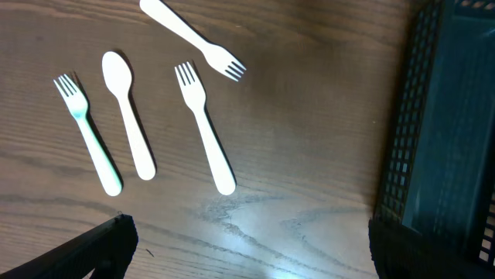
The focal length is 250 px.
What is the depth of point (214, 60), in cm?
29.9
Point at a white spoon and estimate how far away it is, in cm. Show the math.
Pixel: (117, 76)
Edges: (109, 51), (151, 177)
Span in pixels = √((151 - 109)² + (177 - 51)²) = 133 px
Real span ≈ 16.5 cm
Depth = focal length × real span / span in pixels = 250 × 16.5 / 133 = 31.0 cm
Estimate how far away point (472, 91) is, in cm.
27.2
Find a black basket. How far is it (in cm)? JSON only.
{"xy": [437, 184], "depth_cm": 27.6}
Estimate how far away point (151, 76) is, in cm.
30.9
